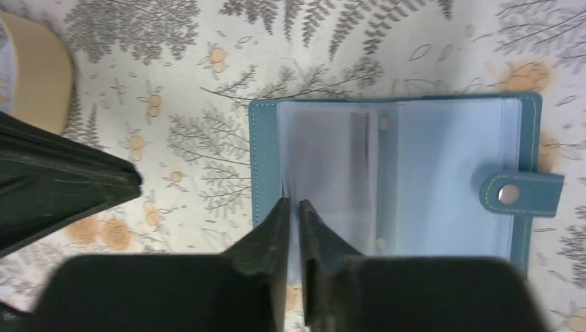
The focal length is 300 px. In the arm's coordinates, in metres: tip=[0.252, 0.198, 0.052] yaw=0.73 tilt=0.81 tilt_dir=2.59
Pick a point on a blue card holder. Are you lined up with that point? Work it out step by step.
Blue card holder: at (462, 191)
Going straight down, the gripper lands at: (316, 189)
Offset right in the picture ≈ 0.086 m
Offset up in the picture ≈ 0.003 m
Picture right, in the arm's axes = (cos(yaw), sin(yaw)) = (cos(0.73), sin(0.73)) = (0.745, 0.667)
Picture up, in the arm's axes = (-sin(yaw), cos(yaw)) = (-0.667, 0.745)
Move = offset right · picture right + offset up · picture up = 0.086 · (0.745, 0.667) + 0.003 · (-0.667, 0.745) = (0.062, 0.060) m
New position = tip + move = (0.252, 0.198) + (0.062, 0.060) = (0.314, 0.258) m
Distance to move = √(0.062² + 0.060²) = 0.086 m
Lined up (within 0.02 m)? 0.086 ≥ 0.02, so no
